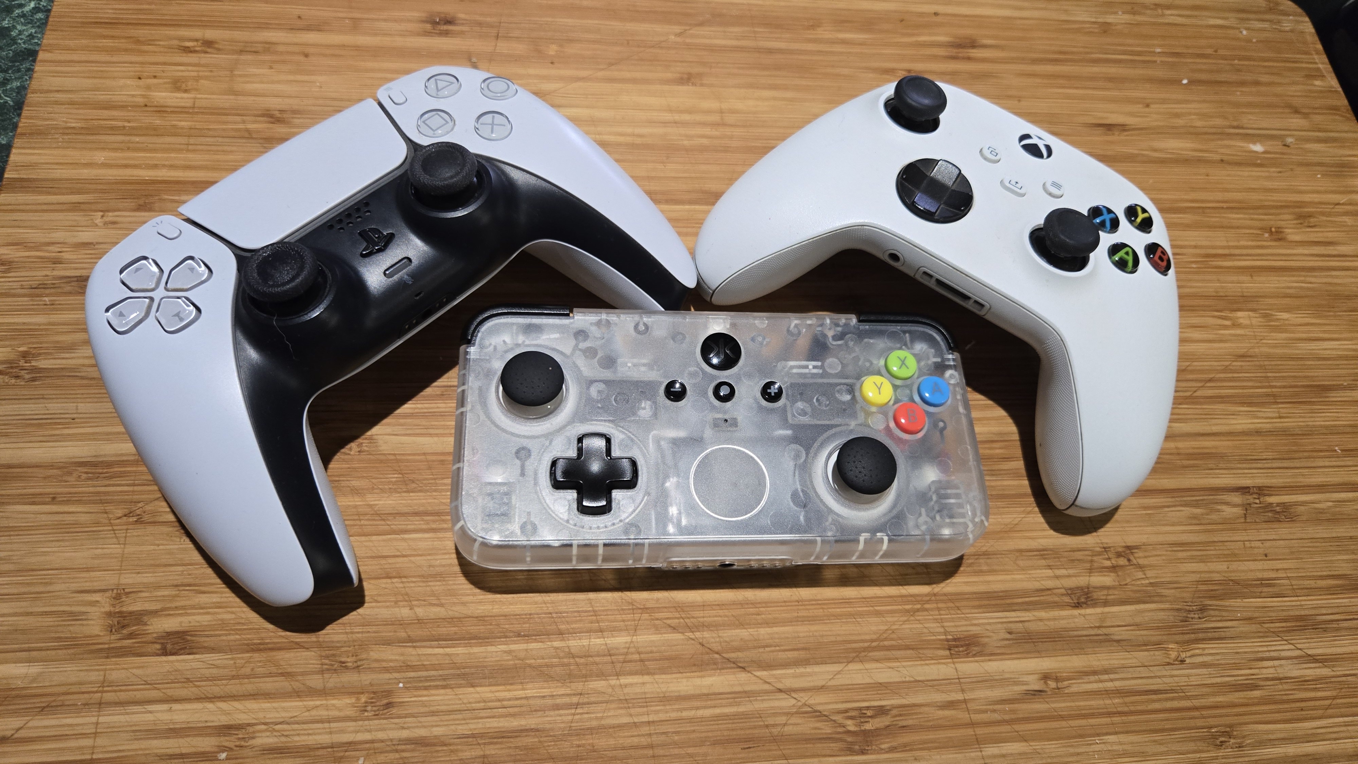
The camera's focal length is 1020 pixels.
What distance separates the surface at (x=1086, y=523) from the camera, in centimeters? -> Close to 30.5 cm.
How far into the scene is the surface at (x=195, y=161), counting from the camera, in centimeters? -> It's 31.8 cm away.
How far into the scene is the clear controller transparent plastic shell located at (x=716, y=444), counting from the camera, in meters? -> I'd say 0.283 m.
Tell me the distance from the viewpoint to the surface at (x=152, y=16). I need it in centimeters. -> Maybe 33.5 cm.
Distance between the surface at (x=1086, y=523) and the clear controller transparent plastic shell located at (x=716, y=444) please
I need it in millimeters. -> It's about 117 mm.
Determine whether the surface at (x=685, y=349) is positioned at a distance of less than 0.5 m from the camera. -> yes
